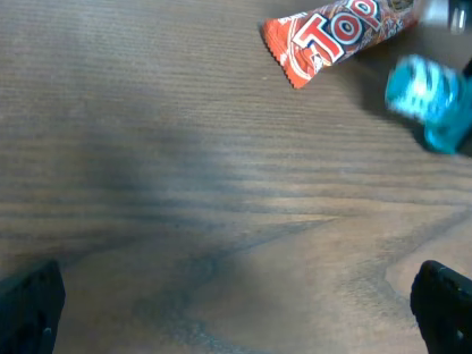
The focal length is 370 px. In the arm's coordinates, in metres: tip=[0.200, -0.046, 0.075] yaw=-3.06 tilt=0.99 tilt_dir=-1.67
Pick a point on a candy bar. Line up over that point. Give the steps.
Candy bar: pixel (317, 36)
Spot straight below the gripper: (182, 312)
Offset right in the image ≈ 0.075 m
Offset up in the image ≈ 0.172 m
Image right, in the arm's axes = (cos(yaw), sin(yaw)) = (cos(-3.06), sin(-3.06)) = (-0.997, -0.082)
Image up, in the arm's axes = (-sin(yaw), cos(yaw)) = (0.082, -0.997)
Move = offset right × image right + offset up × image up = 0.075 × (-0.997, -0.082) + 0.172 × (0.082, -0.997) = (-0.061, -0.178) m
Goal = tip + move = (0.200, -0.046) + (-0.061, -0.178) = (0.139, -0.224) m
Length of the move = √((-0.061)² + (-0.178)²) = 0.188 m
Already lined up (within 0.02 m)? 0.188 ≥ 0.02, so no
